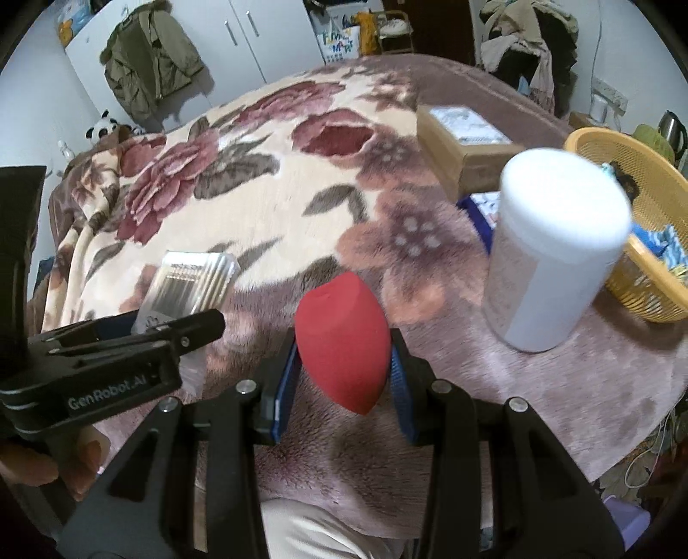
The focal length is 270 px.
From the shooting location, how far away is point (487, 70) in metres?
0.998

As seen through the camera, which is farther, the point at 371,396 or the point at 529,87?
the point at 529,87

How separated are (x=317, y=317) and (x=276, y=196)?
33.5 cm

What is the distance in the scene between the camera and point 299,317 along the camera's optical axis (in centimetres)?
10.7

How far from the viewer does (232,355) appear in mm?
278

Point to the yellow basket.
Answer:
(645, 275)

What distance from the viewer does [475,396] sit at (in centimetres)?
17.7

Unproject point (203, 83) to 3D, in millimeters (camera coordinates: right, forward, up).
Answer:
(-864, 1182, 1207)

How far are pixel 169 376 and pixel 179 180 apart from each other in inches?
29.48

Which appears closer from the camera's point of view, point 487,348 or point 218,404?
point 218,404

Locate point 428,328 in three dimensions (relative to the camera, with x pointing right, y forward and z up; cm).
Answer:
(7.9, 22.7, -4.9)

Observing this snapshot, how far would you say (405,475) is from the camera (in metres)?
0.158

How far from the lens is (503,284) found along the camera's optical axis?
0.549ft

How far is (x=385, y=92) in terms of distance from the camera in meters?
0.533

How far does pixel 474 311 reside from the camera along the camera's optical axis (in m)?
0.224

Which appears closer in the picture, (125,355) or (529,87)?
(125,355)

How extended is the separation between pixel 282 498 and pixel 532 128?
0.647m

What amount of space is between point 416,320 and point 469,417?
0.178 meters

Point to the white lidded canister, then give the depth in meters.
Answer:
(555,258), 0.110 meters

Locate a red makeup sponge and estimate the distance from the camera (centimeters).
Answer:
(344, 340), 9.4 centimeters
